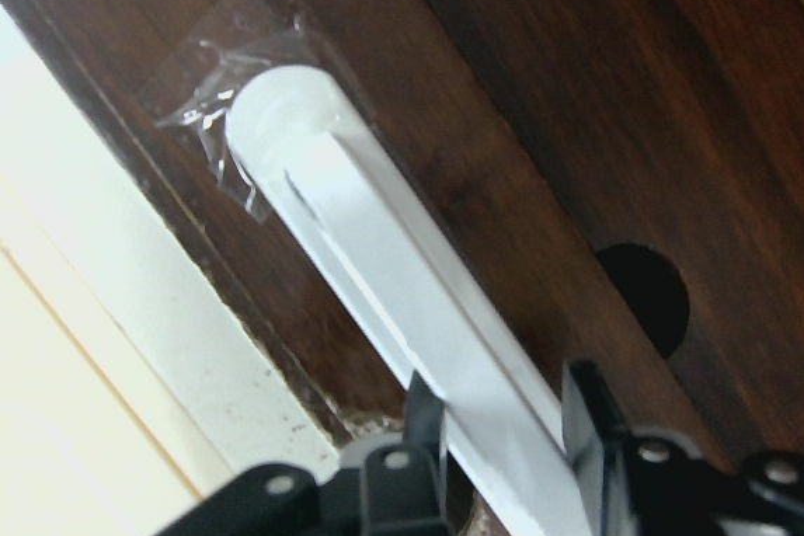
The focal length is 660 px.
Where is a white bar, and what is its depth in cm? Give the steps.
Location: (306, 148)
Edge pixels: (381, 355), (477, 286)
Apparent size = sqrt((477 - 381)**2 + (355 - 286)**2) = 118 px
Real size ~ 2.8 cm
Depth = focal length * real size / apparent size = 660 * 2.8 / 118 = 15.7 cm
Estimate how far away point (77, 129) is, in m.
0.179
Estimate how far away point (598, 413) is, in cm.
12.5
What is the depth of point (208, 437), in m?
0.189
